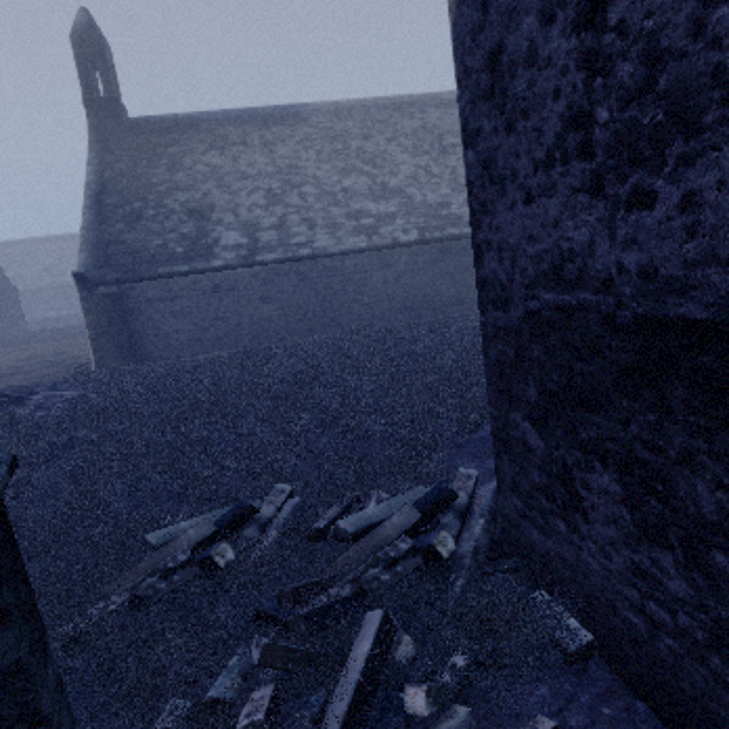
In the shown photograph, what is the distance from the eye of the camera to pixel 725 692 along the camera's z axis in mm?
3055

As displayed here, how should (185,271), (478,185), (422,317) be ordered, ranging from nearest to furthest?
(478,185), (185,271), (422,317)

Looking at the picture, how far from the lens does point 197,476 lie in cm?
872

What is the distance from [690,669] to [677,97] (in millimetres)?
2787

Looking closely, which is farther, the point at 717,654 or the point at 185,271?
the point at 185,271

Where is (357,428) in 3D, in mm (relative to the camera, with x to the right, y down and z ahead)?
(-76, 1029, 10543)

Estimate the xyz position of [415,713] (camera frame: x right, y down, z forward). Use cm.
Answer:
(32, 209, 387)

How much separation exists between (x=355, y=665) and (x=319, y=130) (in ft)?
88.7

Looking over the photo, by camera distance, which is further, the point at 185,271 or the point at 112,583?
the point at 185,271

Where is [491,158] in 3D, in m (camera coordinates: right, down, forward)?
(0.92, -1.46, 4.81)

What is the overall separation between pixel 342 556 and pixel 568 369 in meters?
2.53

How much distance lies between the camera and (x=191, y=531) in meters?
6.19

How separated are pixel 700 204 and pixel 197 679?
169 inches

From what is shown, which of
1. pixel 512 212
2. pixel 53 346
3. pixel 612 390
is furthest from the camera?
pixel 53 346

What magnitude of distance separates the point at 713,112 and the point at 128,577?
551 cm

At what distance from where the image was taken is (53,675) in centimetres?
303

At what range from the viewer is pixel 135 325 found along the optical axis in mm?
23612

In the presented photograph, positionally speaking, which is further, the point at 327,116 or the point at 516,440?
the point at 327,116

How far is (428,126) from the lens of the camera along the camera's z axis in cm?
2904

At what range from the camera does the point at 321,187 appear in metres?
26.2

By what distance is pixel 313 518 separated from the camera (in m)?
6.66

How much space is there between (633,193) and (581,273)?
683 mm

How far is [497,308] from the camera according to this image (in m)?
5.15
